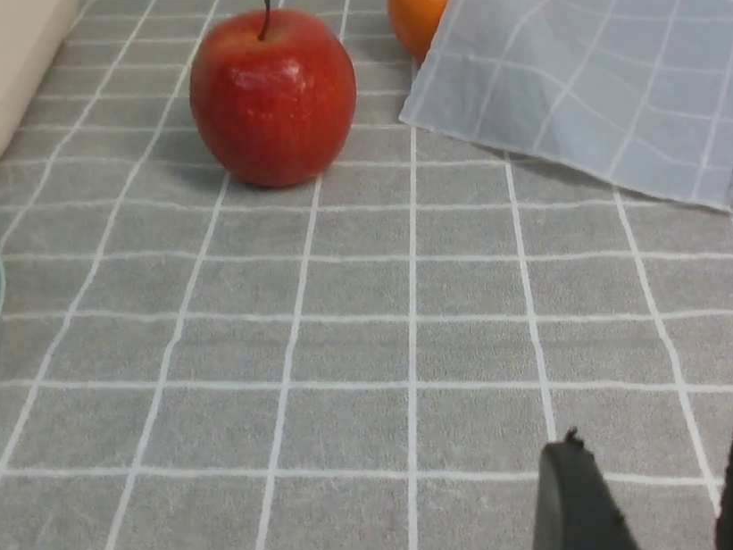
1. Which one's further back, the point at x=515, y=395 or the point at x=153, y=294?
The point at x=153, y=294
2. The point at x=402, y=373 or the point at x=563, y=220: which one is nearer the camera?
The point at x=402, y=373
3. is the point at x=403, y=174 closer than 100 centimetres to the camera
Yes
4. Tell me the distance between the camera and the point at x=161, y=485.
27.4 centimetres
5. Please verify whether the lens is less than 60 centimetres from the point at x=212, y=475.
Yes
